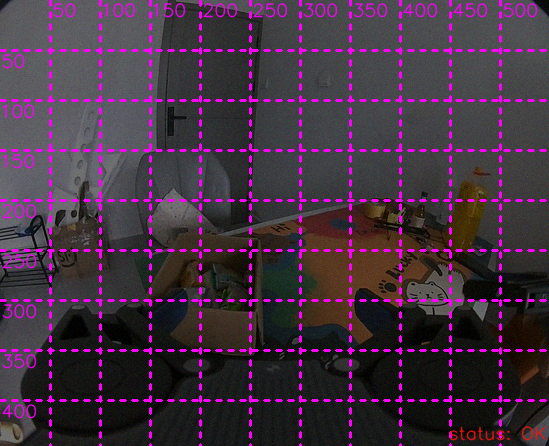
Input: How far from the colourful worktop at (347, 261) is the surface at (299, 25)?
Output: 1.8 m.
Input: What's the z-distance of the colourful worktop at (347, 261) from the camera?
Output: 0.6 m.
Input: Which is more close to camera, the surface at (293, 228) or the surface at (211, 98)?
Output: The surface at (293, 228).
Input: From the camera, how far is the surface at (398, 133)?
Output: 1.2 m.
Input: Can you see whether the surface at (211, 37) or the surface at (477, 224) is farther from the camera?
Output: The surface at (211, 37).
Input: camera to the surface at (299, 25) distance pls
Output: 1.5 m.
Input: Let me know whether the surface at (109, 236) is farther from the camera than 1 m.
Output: Yes.
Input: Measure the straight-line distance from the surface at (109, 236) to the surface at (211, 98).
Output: 1.4 m.
